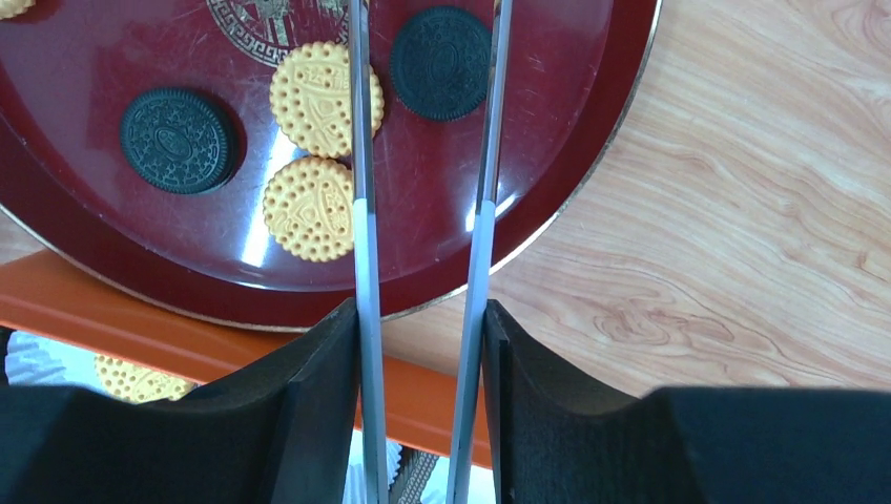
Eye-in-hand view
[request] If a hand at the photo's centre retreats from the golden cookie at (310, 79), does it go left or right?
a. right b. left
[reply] a
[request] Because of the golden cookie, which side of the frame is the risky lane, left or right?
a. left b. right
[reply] a
